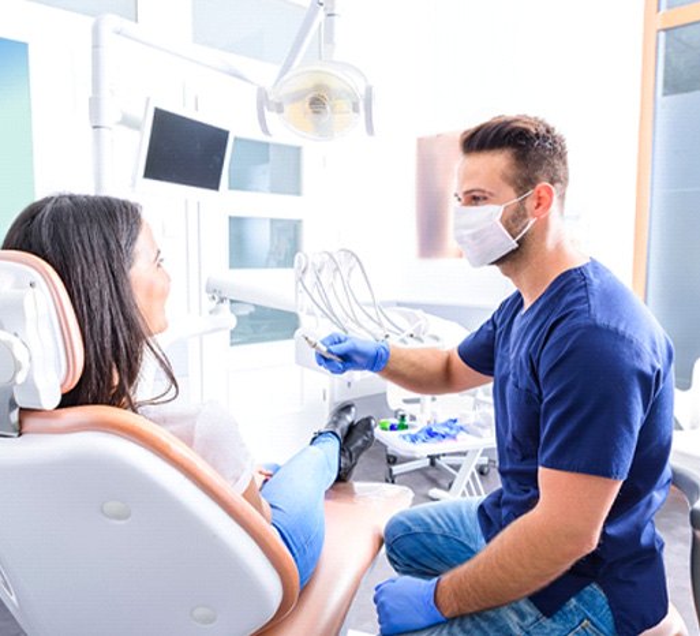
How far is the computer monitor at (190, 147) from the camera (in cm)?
166.3
